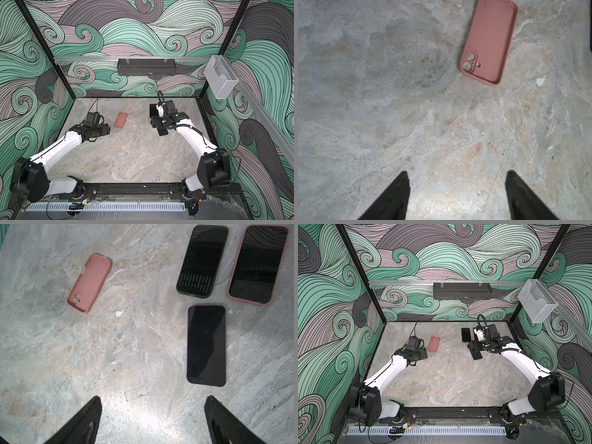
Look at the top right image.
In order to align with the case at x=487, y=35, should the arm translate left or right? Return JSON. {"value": "right"}
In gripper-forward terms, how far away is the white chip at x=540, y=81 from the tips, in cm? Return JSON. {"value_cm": 18.6}
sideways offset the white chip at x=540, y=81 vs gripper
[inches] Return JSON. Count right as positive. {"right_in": 6.2}
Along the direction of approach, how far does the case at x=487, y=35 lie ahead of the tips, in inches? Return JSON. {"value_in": 7.9}
